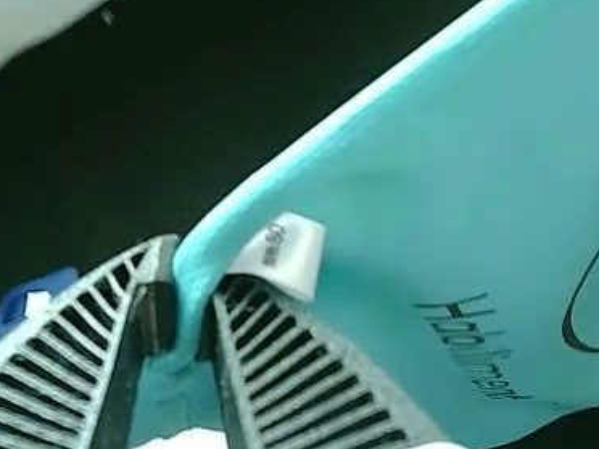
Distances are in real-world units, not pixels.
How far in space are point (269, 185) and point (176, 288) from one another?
0.02m

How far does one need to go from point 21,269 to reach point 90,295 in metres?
0.44

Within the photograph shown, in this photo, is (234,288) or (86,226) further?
(86,226)

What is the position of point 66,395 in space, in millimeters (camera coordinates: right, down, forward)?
(-29, 22, 93)

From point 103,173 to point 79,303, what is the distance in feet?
1.49

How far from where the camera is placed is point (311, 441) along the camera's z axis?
0.09 metres

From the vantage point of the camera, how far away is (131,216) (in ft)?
1.72

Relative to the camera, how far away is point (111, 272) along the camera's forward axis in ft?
0.39

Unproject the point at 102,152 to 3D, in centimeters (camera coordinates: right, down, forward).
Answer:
(-15.3, -5.6, 55.7)

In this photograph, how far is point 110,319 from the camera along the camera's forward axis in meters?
0.11

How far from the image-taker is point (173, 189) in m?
0.53

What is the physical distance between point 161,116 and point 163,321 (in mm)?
457

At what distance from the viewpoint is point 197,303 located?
4.78 inches

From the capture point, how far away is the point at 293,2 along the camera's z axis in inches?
22.89

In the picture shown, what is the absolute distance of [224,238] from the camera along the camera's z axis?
12.1 centimetres

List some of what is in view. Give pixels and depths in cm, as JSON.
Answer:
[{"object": "white label", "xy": [280, 253], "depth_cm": 12.6}]
